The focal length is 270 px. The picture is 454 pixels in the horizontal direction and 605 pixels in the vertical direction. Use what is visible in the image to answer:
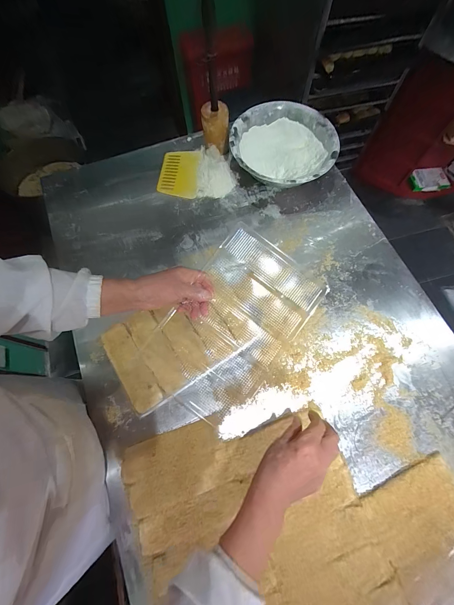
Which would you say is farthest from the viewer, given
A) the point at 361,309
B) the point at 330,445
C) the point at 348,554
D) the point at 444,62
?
the point at 444,62

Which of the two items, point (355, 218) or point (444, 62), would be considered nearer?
point (355, 218)

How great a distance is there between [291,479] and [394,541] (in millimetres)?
315

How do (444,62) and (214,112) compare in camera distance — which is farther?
(444,62)

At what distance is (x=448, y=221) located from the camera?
1.617 m

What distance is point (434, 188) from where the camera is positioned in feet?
5.179

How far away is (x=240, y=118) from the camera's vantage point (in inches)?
28.12

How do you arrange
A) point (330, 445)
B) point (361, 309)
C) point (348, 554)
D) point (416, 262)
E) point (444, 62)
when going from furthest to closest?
point (416, 262) → point (444, 62) → point (361, 309) → point (348, 554) → point (330, 445)

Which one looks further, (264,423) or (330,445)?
(264,423)

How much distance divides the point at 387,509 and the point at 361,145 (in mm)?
1692

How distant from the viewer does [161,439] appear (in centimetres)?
53.4

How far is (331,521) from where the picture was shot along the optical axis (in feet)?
1.583

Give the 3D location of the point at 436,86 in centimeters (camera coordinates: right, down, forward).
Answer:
(91.2, -94.0, 110.3)

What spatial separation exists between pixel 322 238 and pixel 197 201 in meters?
0.353

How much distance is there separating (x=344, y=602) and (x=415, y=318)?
21.48 inches

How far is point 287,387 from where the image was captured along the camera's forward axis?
56.6 cm

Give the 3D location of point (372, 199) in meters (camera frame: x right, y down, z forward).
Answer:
(0.906, -0.642, 1.613)

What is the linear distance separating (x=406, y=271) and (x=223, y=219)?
48.3 cm

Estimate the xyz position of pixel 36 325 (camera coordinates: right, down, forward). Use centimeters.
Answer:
(-25.6, 3.1, 37.0)

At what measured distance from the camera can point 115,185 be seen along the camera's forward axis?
77.1 cm

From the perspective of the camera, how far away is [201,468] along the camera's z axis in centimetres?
51.5

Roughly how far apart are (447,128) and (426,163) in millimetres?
264

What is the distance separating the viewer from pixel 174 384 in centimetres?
55.3
